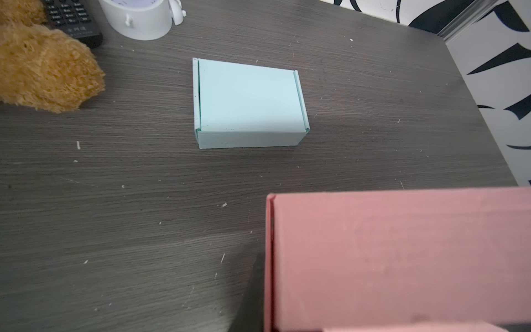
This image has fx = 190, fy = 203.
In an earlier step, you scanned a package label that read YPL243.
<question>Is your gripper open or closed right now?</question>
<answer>I can't tell for sure, because no gripper fingers are clearly visible in this view.</answer>
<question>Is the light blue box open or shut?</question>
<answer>The light blue box looks shut.</answer>
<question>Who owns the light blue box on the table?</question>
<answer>I can't tell who owns it from this photo.</answer>
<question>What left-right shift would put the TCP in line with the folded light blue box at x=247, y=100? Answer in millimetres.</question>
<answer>31 mm left</answer>
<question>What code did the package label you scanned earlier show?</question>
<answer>YPL243</answer>
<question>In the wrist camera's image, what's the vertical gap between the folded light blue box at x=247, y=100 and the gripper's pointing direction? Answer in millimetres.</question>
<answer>41 mm up</answer>
